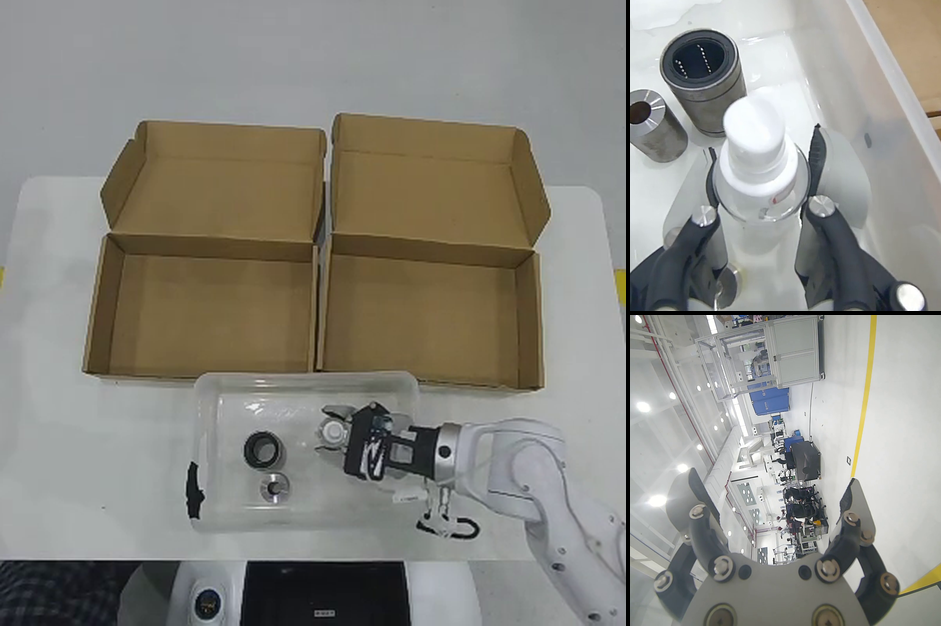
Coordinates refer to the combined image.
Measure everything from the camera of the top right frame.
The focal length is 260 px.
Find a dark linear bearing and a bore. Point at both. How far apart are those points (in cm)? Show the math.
Dark linear bearing: at (703, 79), depth ~ 15.6 cm
Bore: at (648, 126), depth ~ 16.9 cm
Gap in the image plane ~ 4.8 cm
Depth gap = 16.9 - 15.6 = 1.3 cm
Total distance = sqrt(gap in the image plane**2 + depth gap**2) = sqrt(4.8**2 + 1.3**2) = 5.0 cm
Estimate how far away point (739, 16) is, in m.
0.23
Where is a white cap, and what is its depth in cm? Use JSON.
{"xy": [754, 123], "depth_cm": 7.6}
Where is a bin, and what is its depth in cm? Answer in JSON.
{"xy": [895, 91], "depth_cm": 11.9}
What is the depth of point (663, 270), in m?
0.07
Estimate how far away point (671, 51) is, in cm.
16.7
